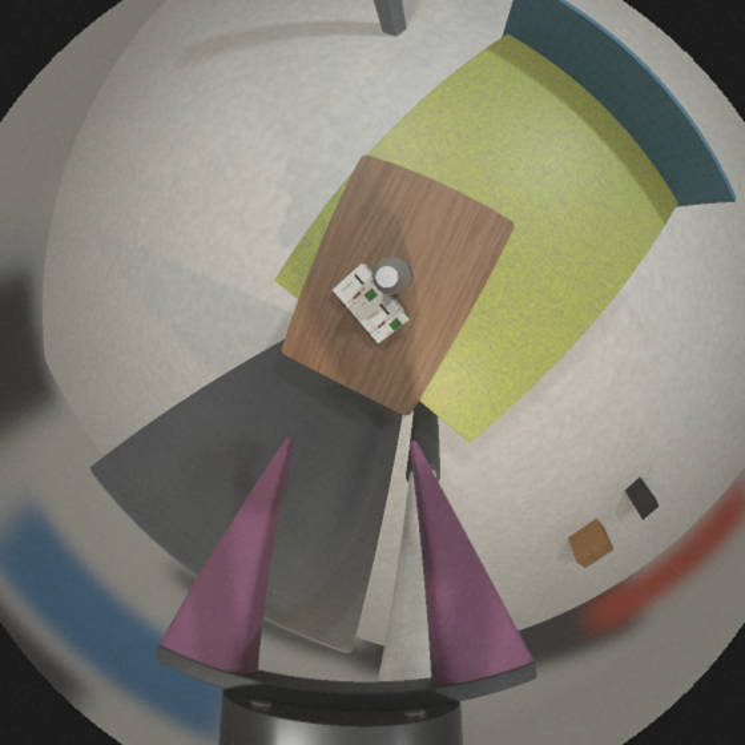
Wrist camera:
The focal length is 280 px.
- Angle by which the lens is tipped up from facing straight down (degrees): 24
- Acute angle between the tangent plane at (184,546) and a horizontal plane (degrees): 90
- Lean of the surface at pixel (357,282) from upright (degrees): 90
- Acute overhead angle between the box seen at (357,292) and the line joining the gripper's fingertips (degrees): 47
